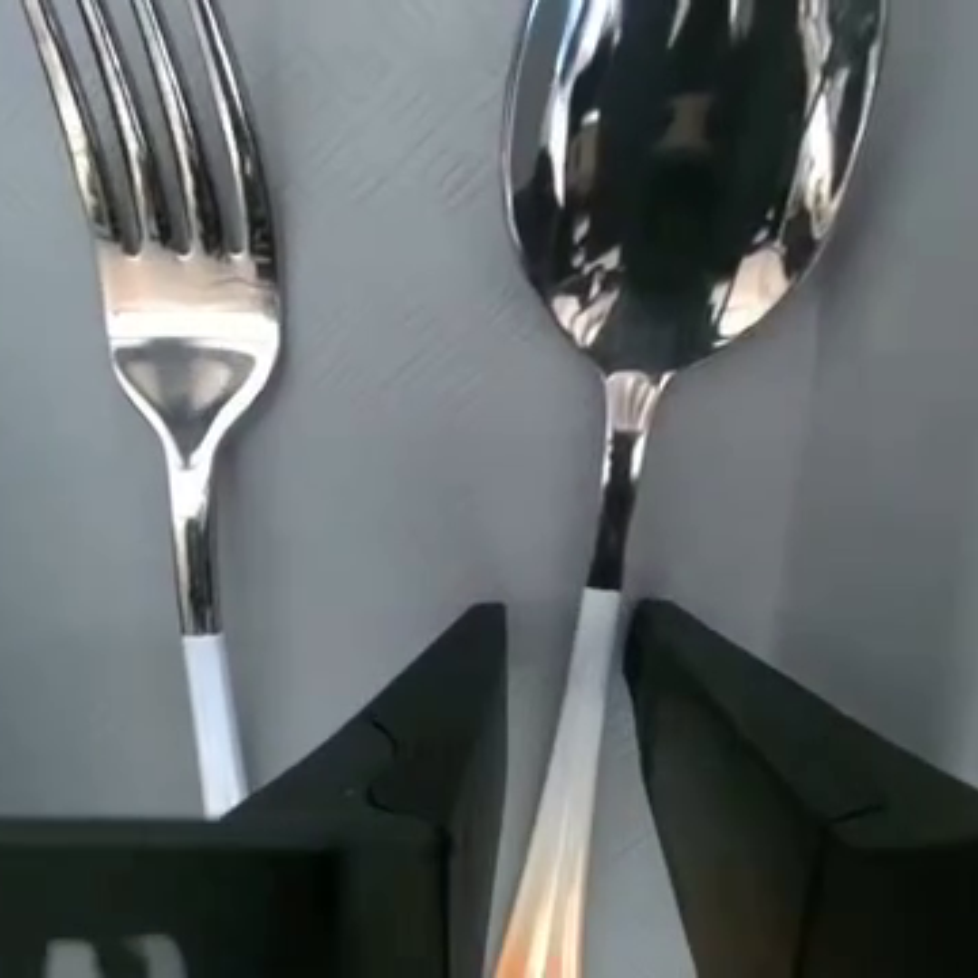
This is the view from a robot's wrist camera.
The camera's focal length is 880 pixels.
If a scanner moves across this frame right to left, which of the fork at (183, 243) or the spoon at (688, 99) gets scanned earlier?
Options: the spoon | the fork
the spoon
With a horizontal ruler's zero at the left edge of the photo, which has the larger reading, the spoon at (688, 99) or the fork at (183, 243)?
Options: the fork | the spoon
the spoon
